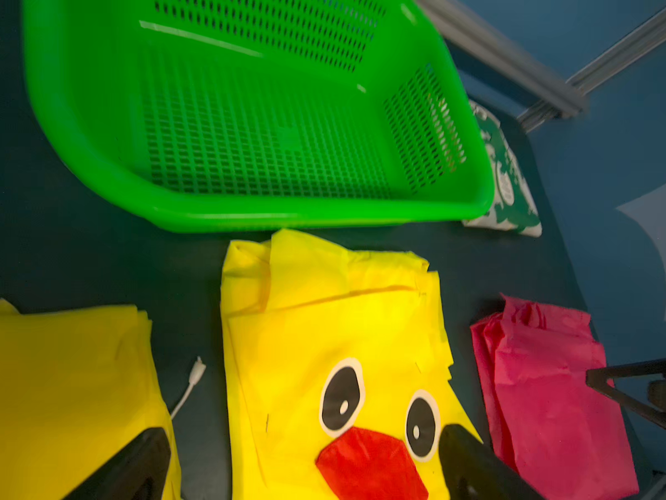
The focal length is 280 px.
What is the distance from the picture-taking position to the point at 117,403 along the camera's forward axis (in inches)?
6.16

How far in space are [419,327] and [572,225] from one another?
1.762ft

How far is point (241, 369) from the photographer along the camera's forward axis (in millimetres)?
196

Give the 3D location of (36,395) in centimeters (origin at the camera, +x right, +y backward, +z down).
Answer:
(-16.8, -14.0, 7.7)

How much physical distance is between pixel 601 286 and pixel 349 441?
2.026 ft

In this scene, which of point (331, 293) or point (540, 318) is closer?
point (331, 293)

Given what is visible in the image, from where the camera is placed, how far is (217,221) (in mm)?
148

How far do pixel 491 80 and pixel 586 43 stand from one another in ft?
0.610

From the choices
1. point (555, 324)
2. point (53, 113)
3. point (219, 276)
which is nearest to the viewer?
point (53, 113)

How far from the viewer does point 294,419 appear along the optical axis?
207 millimetres

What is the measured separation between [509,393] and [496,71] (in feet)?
1.655

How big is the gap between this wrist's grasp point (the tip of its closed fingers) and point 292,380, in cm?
12.8

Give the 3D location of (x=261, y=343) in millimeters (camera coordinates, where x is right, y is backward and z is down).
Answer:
(-55, -205, 67)

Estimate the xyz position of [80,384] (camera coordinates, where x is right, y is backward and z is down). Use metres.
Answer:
(-0.152, -0.151, 0.075)

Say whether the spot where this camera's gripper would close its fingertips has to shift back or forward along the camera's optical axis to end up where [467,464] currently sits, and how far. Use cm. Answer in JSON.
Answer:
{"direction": "back", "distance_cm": 1.9}

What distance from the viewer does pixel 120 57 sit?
0.765 feet

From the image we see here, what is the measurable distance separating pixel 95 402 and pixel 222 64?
30.3cm

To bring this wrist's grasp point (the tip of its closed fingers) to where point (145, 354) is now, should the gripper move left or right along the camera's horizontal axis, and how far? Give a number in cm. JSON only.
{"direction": "left", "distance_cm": 11.7}

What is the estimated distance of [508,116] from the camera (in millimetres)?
643

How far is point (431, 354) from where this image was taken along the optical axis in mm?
305

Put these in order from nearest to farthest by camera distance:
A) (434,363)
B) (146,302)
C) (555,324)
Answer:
(146,302) < (434,363) < (555,324)

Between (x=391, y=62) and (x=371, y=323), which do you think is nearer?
(x=371, y=323)

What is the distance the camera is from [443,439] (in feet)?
0.287

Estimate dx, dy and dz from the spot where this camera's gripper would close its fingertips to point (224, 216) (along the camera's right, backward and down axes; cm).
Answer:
(-5.1, -5.6, -7.0)

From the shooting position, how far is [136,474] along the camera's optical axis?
2.66 inches

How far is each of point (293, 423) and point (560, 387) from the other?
0.367 metres
